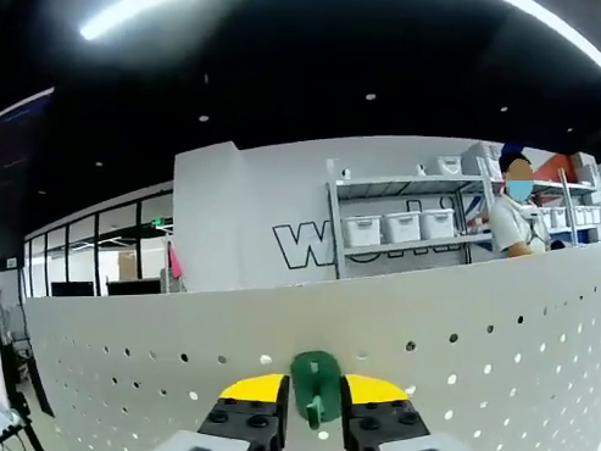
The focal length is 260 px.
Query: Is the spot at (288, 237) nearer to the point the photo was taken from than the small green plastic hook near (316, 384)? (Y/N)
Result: N
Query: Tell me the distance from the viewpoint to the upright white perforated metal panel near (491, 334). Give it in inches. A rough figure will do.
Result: 4 in
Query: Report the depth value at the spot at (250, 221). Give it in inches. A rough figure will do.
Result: 105 in
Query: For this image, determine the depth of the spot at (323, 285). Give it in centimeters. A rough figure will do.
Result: 12 cm
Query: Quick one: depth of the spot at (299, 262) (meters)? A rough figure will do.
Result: 2.59 m
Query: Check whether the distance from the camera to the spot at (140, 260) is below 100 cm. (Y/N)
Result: N
